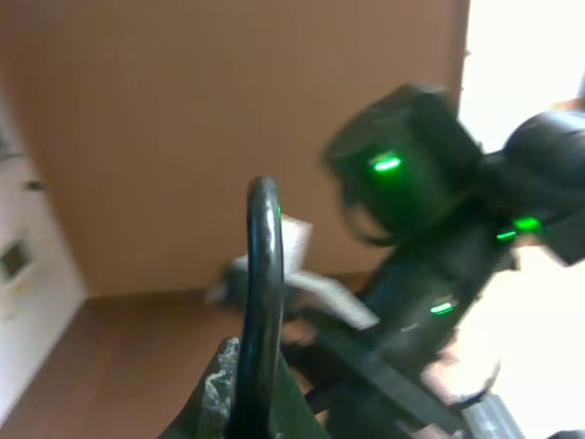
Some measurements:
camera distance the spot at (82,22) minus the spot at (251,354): 59.5 cm
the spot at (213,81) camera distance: 72.0 cm
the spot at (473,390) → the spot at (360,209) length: 52.3 cm
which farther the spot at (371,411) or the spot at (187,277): the spot at (187,277)
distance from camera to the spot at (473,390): 61.6 cm
